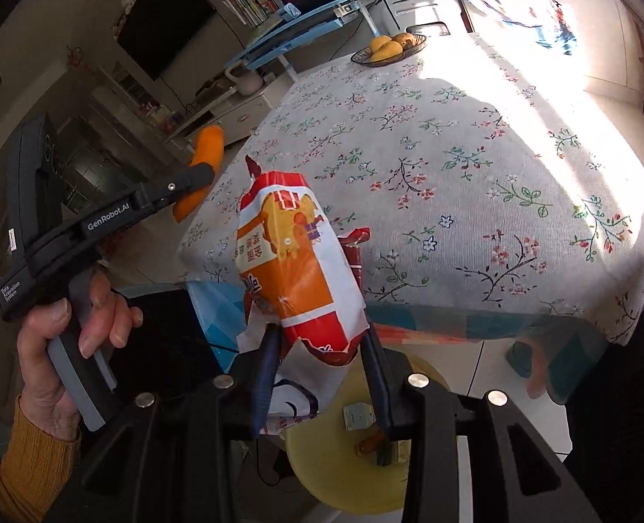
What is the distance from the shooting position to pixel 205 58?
1.468 meters

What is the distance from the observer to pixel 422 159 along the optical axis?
0.183m

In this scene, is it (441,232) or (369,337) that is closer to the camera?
(369,337)

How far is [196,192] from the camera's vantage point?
0.546 feet

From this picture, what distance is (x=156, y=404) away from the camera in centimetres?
5.9

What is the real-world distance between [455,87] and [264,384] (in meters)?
0.317

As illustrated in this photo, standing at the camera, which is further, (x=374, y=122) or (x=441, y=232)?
(x=374, y=122)

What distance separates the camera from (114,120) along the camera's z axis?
103.24 inches

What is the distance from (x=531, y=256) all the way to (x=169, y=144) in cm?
283.9

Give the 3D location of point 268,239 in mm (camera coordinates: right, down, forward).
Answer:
(-21, -8, 101)

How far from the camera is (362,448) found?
0.387 metres

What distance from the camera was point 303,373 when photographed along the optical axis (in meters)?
0.102

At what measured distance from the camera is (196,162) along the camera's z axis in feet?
0.555

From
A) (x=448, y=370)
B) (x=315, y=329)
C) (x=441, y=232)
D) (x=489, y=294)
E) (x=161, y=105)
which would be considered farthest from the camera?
(x=161, y=105)

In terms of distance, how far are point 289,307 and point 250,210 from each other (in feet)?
0.148

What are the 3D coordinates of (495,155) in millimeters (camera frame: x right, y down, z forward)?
(121, -75, 147)

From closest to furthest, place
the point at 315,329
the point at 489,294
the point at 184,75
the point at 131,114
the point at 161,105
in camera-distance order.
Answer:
the point at 315,329, the point at 489,294, the point at 184,75, the point at 161,105, the point at 131,114

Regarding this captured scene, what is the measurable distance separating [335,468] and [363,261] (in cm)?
35.4

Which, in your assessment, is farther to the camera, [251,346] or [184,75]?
[184,75]

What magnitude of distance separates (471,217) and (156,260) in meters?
1.991

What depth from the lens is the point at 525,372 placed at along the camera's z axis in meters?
0.332

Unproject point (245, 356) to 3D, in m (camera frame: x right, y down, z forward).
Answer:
(-0.027, 0.034, 0.088)

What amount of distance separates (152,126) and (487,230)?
3.187 m
